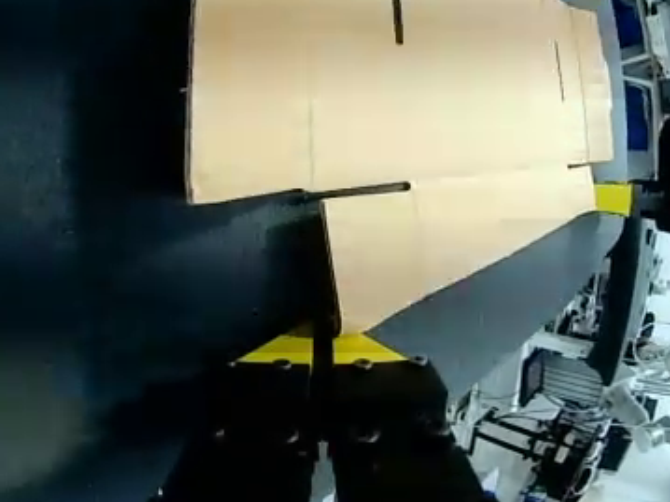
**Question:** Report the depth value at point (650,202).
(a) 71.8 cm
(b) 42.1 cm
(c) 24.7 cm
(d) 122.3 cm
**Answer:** c

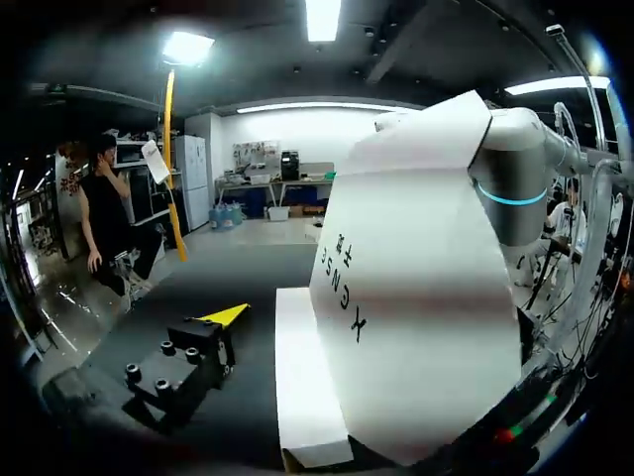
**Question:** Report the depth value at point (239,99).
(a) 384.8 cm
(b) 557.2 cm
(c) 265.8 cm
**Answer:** a

